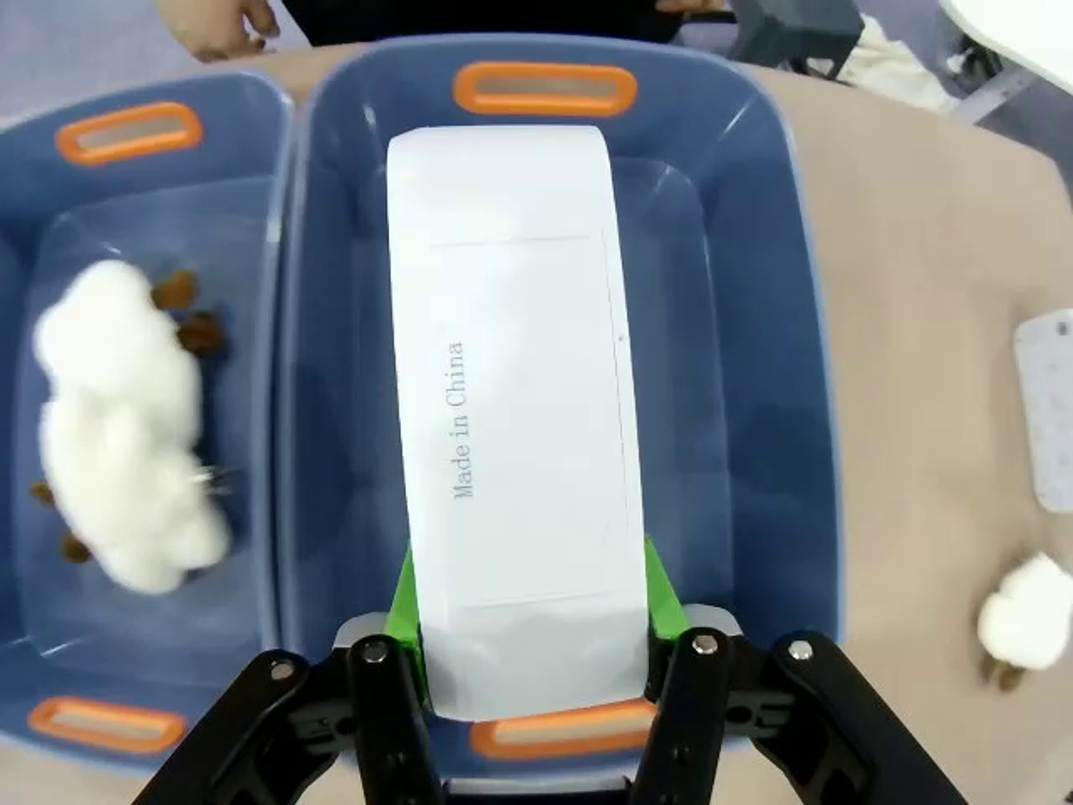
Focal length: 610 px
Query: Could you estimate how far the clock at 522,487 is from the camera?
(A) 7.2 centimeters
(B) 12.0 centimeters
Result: (B)
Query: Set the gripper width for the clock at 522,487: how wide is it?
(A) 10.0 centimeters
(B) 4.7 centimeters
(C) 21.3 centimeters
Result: (B)
